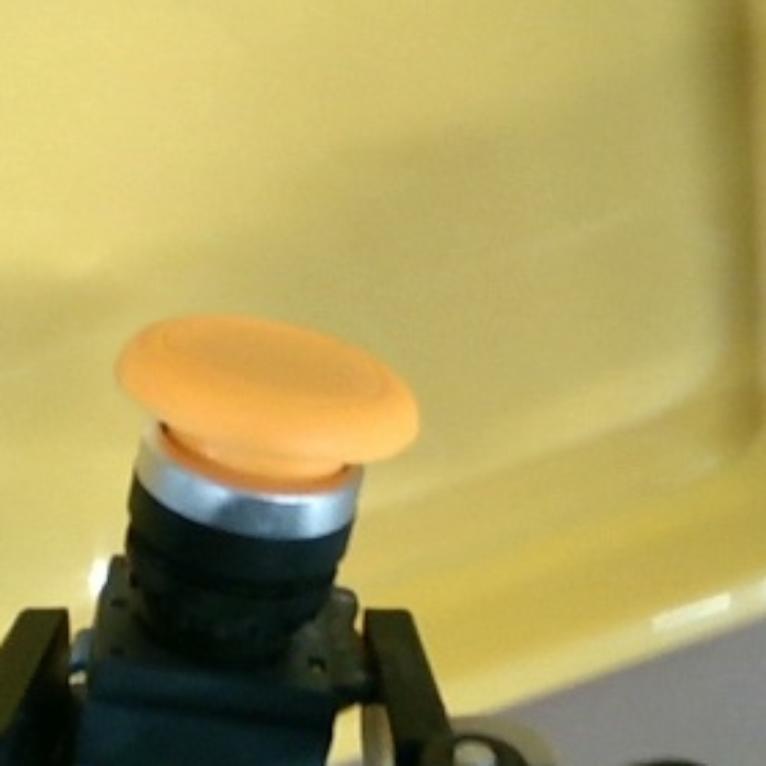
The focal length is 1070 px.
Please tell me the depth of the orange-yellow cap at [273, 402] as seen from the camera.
about 13.5 centimetres
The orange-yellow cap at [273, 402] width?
about 3.8 centimetres
